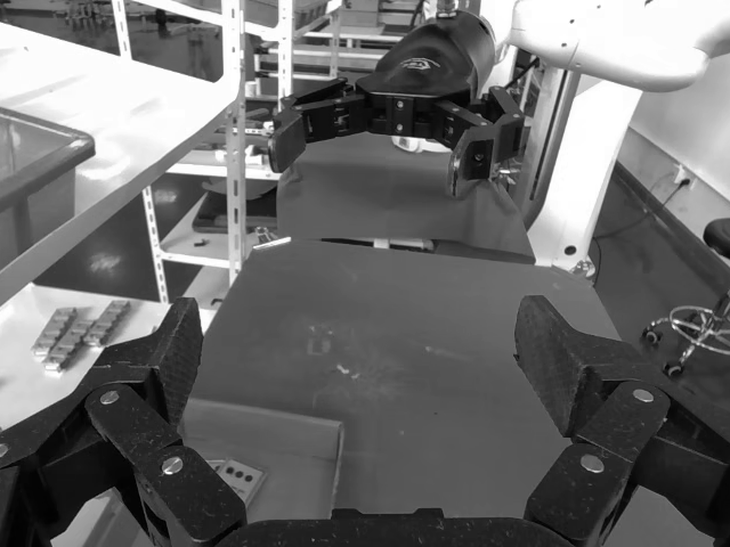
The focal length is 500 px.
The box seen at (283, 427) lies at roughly 51 cm from the camera.
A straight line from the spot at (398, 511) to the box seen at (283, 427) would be 14 cm long.
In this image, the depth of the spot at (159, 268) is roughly 176 cm.
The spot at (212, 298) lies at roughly 190 cm from the camera.
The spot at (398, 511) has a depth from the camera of 49 cm.
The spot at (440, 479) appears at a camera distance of 53 cm.
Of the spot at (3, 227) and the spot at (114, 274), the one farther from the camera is the spot at (114, 274).
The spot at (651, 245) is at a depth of 301 cm.
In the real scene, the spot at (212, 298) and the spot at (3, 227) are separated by 165 cm, point to point.
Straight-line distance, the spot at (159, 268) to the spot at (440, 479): 151 cm.
